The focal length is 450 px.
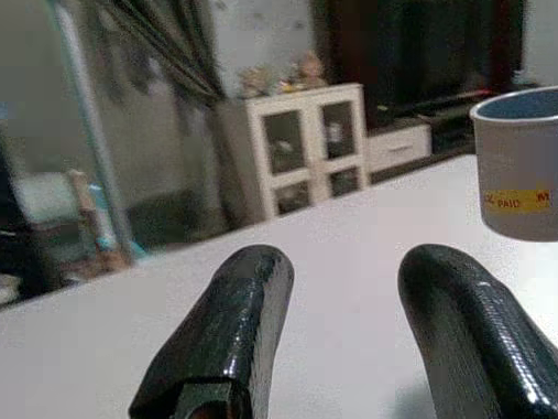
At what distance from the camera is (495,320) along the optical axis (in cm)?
6.5

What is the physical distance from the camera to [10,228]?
38.70 inches

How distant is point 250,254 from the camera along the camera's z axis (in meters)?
0.094

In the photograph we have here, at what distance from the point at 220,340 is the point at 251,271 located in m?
0.021

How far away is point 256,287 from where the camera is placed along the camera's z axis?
79 millimetres

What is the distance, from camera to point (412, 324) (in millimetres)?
97

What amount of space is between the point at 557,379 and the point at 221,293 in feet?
0.167

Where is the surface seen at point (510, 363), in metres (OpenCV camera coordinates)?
(0.031, 0.021, 0.058)

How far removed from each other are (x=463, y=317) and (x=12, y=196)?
1.121m

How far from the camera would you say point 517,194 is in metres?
0.238

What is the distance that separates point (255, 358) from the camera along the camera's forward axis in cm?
6.6

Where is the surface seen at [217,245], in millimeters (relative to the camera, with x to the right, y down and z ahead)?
(-89, 53, 670)

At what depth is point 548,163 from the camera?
0.730 feet

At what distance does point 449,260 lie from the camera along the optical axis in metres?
0.085

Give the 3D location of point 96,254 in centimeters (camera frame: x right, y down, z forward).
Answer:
(-46.5, 11.5, 118.5)
